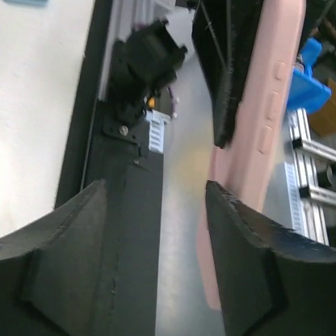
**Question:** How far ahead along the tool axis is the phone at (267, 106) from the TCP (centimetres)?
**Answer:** 1.7 centimetres

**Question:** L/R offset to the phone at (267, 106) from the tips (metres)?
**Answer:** 0.047 metres right

